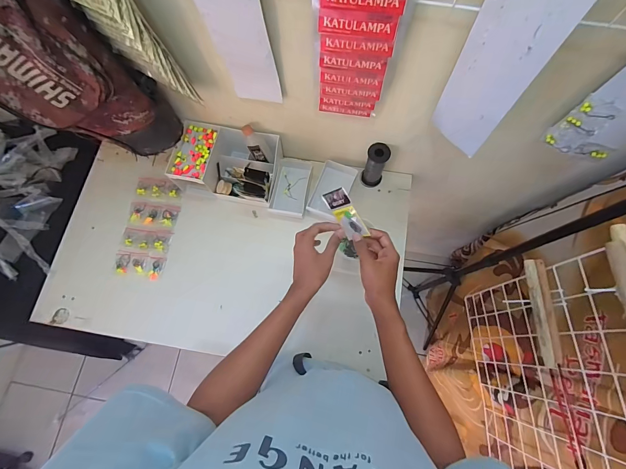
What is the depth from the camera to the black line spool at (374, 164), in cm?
72.0
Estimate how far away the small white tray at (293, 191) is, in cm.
75.6
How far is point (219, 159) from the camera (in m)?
0.682
